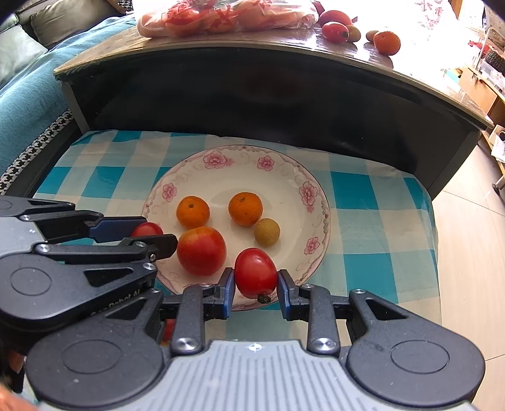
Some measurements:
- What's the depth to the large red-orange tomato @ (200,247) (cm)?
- Depth: 18.4 cm.
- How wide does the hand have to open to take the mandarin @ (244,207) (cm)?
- Close to 3.2 cm.
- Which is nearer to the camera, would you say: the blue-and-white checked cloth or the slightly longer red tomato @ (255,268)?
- The closer one is the slightly longer red tomato.
